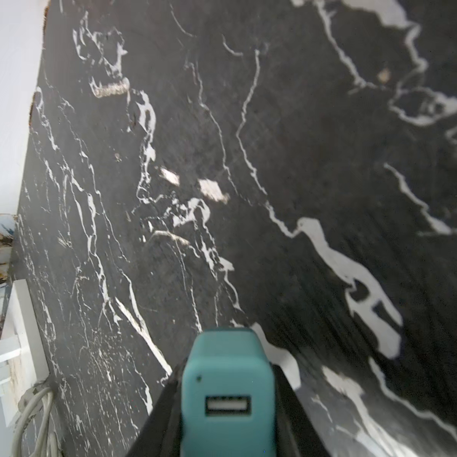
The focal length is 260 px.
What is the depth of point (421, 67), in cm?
7.4
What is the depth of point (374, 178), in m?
0.085
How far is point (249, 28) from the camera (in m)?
0.110
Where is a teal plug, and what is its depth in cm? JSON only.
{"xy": [231, 372], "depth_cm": 7.1}
